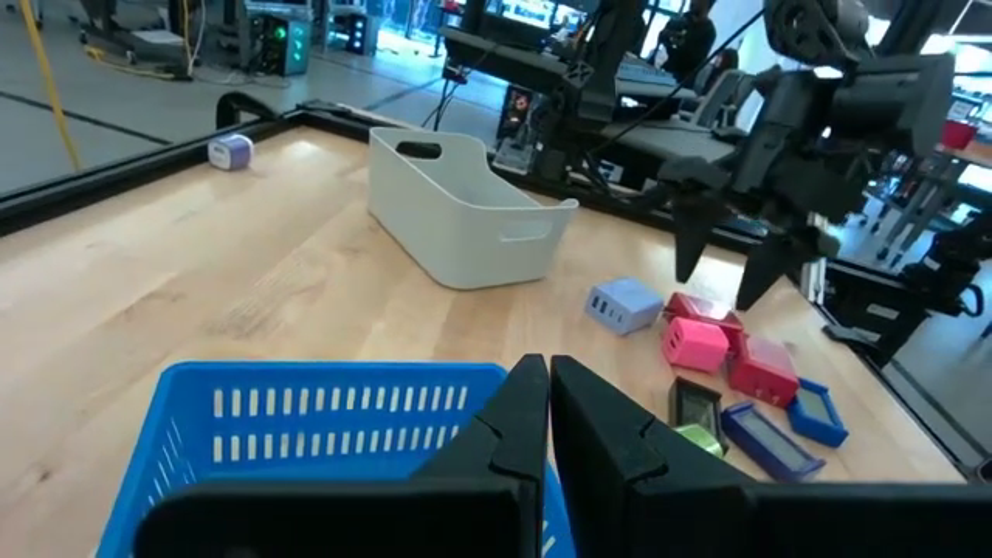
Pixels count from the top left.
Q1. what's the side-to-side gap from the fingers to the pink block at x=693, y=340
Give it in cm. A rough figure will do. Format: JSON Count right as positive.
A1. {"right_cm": 15}

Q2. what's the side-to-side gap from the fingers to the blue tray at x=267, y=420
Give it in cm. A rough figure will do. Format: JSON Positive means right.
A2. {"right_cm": -12}

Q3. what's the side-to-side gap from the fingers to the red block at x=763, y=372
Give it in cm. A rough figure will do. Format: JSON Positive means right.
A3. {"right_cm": 20}

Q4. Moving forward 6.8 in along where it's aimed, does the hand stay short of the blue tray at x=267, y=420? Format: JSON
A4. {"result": false}

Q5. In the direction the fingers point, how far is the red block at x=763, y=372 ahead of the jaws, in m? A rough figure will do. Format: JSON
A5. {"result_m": 0.26}

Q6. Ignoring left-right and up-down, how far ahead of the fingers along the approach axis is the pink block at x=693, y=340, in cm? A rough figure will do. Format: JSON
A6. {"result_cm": 27}

